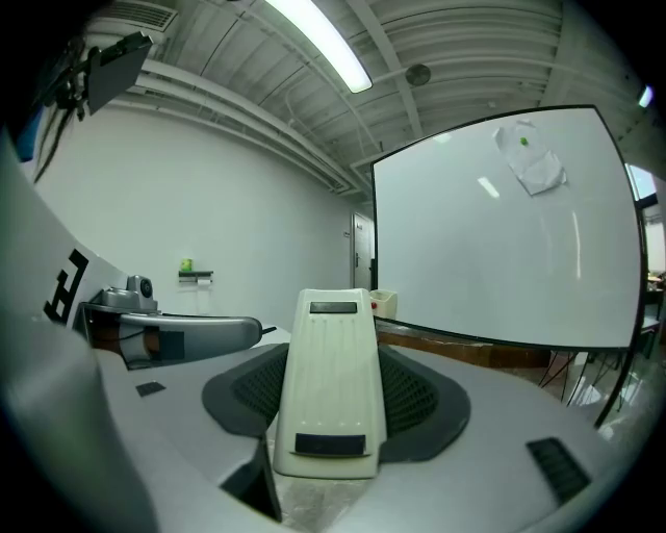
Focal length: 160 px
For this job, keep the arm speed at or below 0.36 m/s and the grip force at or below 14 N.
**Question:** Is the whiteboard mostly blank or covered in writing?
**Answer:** The whiteboard is mostly blank.

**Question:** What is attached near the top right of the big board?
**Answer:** It is a crumpled white sheet, held up by a small green magnet or pin.

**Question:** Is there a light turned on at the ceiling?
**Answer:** Yes, a long ceiling light is on.

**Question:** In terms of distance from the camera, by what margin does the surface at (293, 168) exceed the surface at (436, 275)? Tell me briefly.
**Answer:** Looks like 1.49 m.

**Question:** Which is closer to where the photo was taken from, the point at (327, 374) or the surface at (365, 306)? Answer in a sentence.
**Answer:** The point at (327, 374) is closest.

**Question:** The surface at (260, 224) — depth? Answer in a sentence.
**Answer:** I'd estimate 1.72 m.

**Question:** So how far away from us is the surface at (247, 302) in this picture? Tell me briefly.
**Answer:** 1.57 m or so.

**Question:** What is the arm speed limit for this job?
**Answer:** 0.36 m/s

